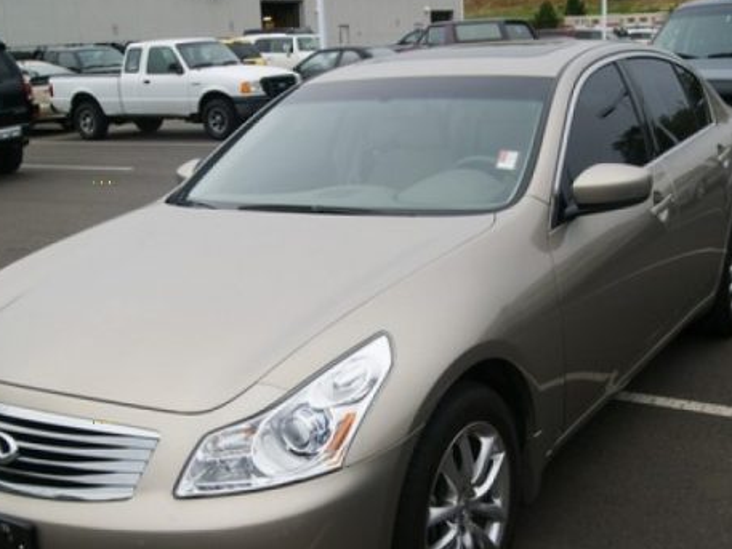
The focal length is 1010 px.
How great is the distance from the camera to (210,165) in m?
4.61

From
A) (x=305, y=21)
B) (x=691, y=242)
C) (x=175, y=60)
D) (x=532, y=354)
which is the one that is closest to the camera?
(x=532, y=354)

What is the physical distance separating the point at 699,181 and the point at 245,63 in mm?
17493

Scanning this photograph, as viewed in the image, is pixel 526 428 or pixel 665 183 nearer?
pixel 526 428

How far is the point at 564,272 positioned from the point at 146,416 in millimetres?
1606

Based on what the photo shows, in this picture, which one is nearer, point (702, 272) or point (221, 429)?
point (221, 429)

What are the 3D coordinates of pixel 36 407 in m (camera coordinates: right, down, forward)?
(-0.89, 0.36, 2.77)

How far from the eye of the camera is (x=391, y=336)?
2850mm

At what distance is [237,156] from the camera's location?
4536 millimetres

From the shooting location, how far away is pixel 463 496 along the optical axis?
3.04m

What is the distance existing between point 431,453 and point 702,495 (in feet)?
5.31

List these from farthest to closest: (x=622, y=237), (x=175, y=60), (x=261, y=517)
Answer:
1. (x=175, y=60)
2. (x=622, y=237)
3. (x=261, y=517)

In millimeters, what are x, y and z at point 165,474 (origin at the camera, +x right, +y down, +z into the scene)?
(-505, 506, 2559)

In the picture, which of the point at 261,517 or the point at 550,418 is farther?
the point at 550,418

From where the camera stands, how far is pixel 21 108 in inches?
579

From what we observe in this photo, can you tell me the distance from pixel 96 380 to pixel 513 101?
206 cm

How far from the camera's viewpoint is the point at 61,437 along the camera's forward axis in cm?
270

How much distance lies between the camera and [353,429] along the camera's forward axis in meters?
2.63

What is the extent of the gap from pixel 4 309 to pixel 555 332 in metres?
1.82

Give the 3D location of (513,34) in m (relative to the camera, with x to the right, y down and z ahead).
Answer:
(3.30, -5.34, 22.88)

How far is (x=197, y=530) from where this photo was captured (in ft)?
8.16

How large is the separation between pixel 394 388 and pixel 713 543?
155cm

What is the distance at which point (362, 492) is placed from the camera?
2595 mm
